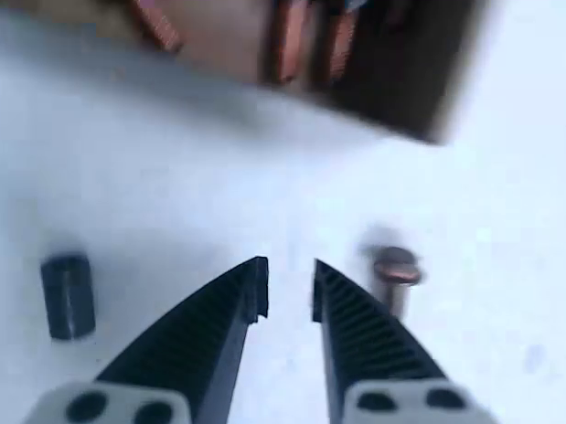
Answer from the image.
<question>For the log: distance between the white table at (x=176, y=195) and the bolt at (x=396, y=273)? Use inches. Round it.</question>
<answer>4</answer>
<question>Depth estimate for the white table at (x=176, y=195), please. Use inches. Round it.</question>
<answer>7</answer>
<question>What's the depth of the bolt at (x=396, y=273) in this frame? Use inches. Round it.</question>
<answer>6</answer>
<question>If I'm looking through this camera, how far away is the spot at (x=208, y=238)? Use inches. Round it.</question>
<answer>7</answer>
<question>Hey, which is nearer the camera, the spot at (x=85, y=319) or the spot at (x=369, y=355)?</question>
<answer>spot at (x=369, y=355)</answer>
